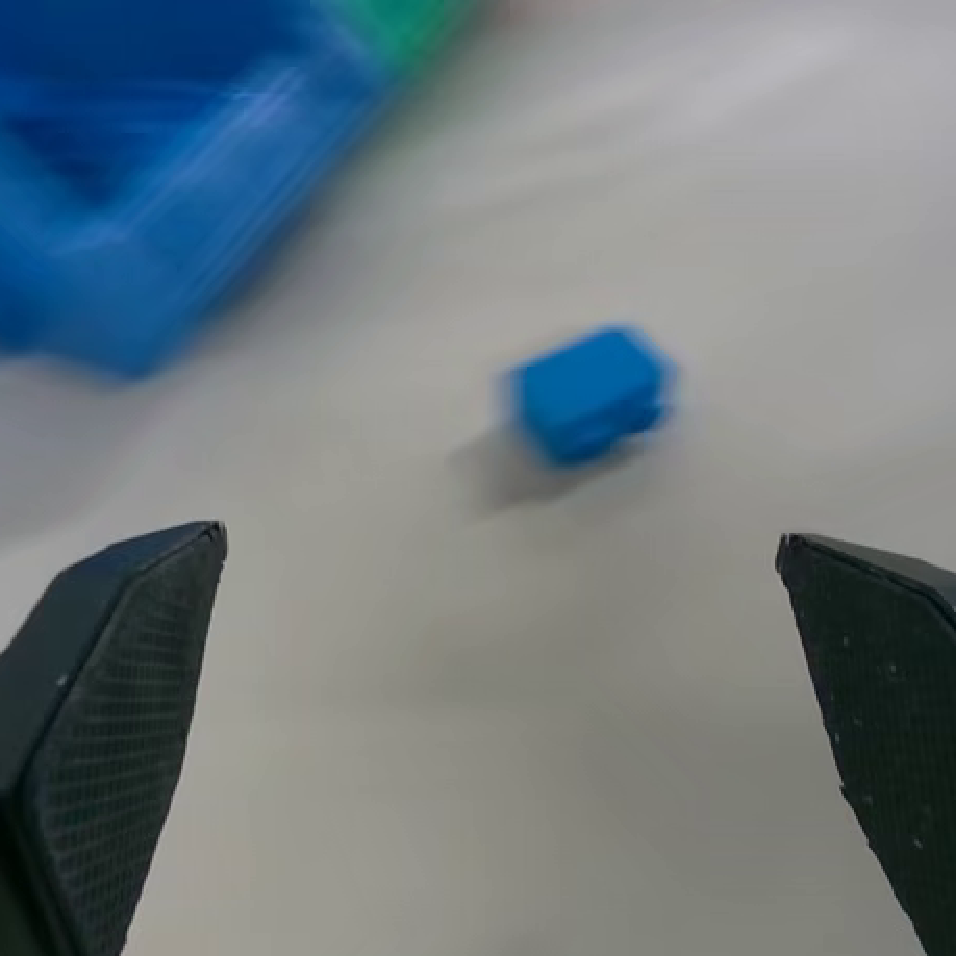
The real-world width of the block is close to four centimetres.
